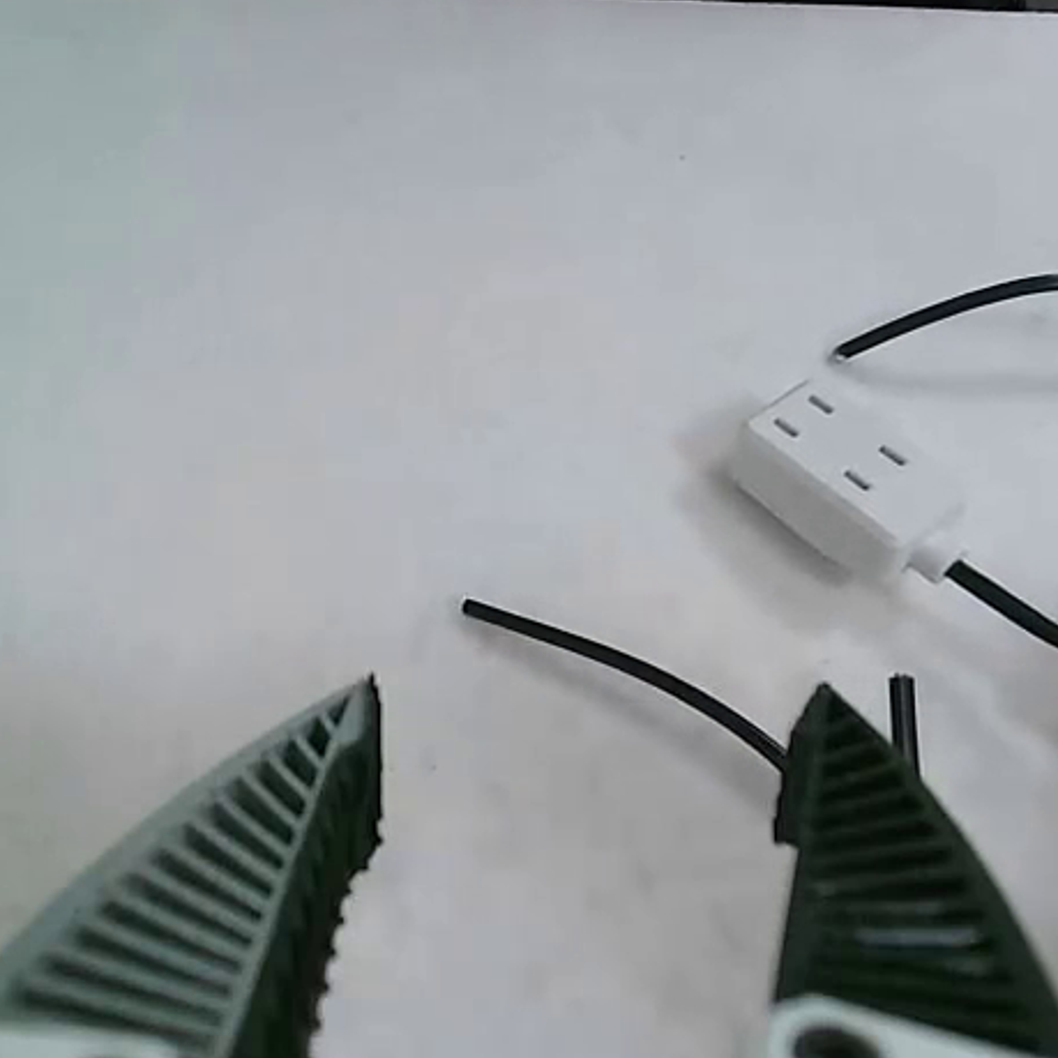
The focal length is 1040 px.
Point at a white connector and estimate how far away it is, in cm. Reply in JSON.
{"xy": [817, 459], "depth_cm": 24.3}
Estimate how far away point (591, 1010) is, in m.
0.205
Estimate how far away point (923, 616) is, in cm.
24.9
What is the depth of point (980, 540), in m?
0.261
